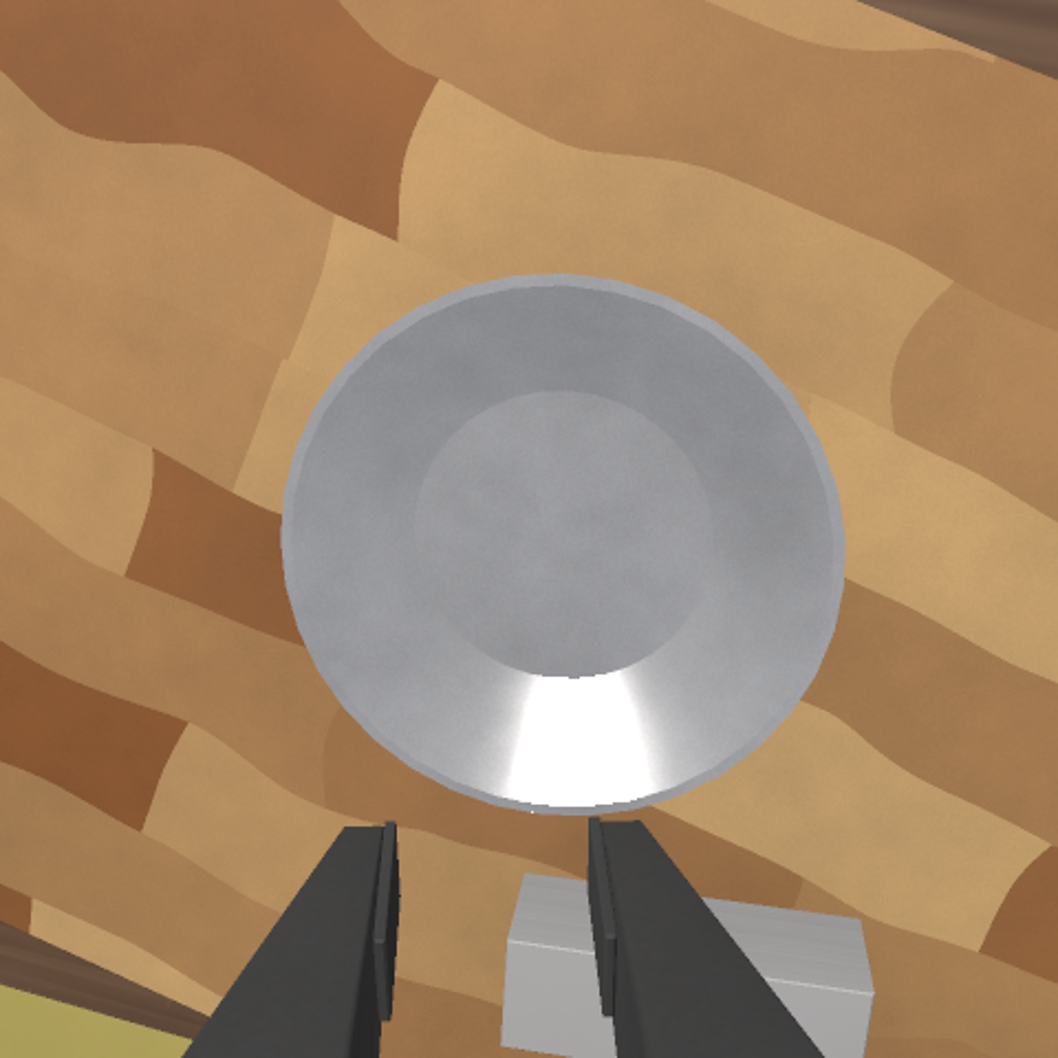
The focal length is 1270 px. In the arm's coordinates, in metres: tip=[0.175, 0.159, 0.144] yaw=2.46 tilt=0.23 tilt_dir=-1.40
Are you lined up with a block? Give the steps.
Block: at (770, 935)
Going straight down, the gripper lands at: (625, 433)
Error right in the image ~ 0.044 m
Error up in the image ~ -0.145 m
Image right, in the arm's axes = (cos(yaw), sin(yaw)) = (cos(2.46), sin(2.46)) = (-0.777, 0.630)
Image up, in the arm's axes = (-sin(yaw), cos(yaw)) = (-0.630, -0.777)
Move = error right * image right + error up * image up = 0.044 * (-0.777, 0.630) + (-0.145) * (-0.630, -0.777) = (0.057, 0.140) m
Goal = tip + move = (0.175, 0.159) + (0.057, 0.140) = (0.232, 0.299) m
Distance to move = sqrt(0.057**2 + 0.140**2) = 0.151 m
Lined up (within 0.02 m)? 0.151 >= 0.02, so no
